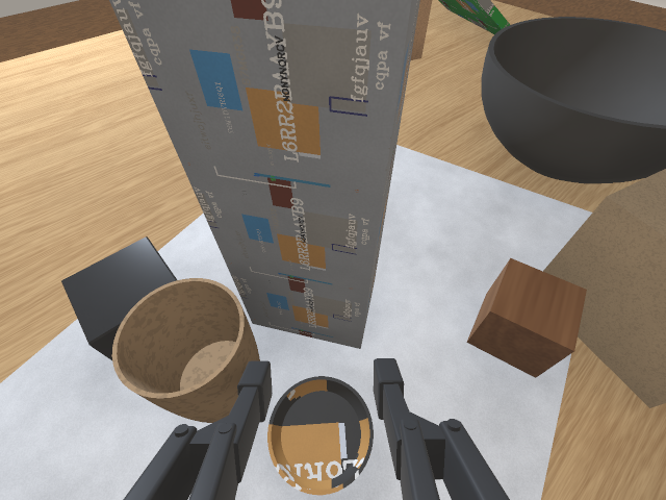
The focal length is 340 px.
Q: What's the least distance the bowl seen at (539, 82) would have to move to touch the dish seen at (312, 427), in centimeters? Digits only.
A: 23
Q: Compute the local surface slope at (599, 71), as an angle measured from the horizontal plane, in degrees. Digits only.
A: 64
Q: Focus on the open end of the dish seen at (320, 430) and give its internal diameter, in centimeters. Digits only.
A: 5
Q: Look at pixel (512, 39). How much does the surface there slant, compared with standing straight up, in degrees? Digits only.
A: 4
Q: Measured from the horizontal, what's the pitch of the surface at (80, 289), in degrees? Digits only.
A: 0
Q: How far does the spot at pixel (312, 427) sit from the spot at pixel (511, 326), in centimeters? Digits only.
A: 12
